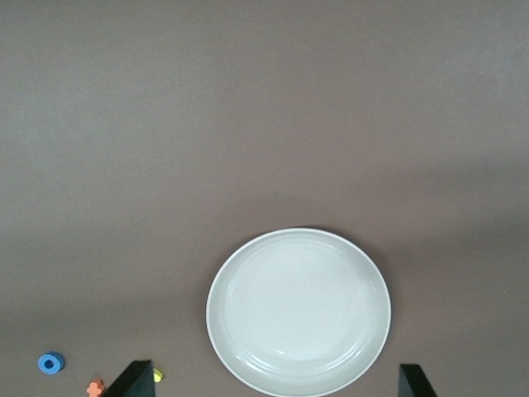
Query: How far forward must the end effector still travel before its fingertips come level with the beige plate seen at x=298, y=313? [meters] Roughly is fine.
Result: Something like 0.30 meters.
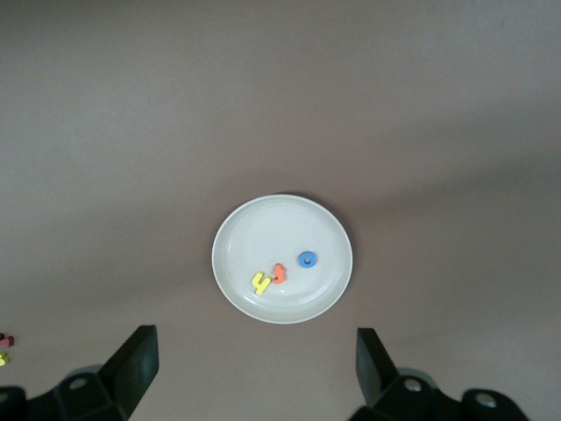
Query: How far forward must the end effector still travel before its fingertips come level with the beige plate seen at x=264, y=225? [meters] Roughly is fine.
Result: Something like 0.32 meters.
